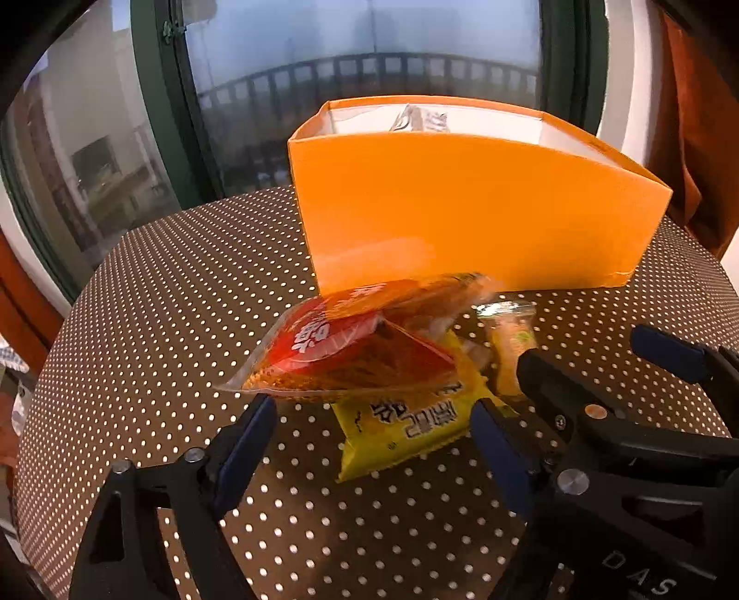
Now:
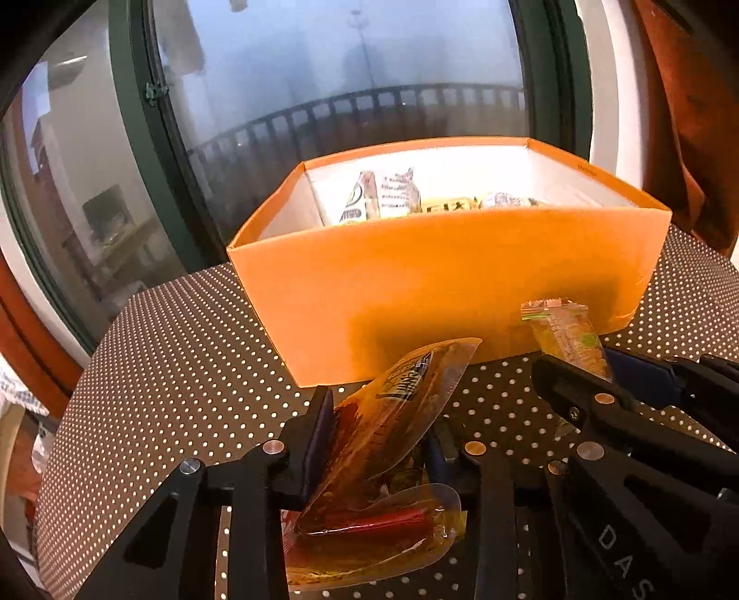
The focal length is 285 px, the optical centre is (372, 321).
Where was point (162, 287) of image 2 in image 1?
[160, 221]
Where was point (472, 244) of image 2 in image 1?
[516, 171]
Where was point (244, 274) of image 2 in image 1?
[301, 166]
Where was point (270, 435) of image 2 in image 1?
hidden
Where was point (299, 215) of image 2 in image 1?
hidden
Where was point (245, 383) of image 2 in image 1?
[260, 301]
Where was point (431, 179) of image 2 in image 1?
hidden
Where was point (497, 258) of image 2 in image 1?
[533, 188]
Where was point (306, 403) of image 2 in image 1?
hidden
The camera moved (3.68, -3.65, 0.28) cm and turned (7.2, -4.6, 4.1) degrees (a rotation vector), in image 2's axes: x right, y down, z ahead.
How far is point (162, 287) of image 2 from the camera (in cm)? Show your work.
Match in image 1: (160, 221)
Lens distortion: too large to triangulate
Estimated depth ≈ 42.1 cm
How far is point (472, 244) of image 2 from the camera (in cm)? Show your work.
Match in image 1: (516, 171)
Lens distortion: too large to triangulate
Estimated depth ≈ 12.8 cm
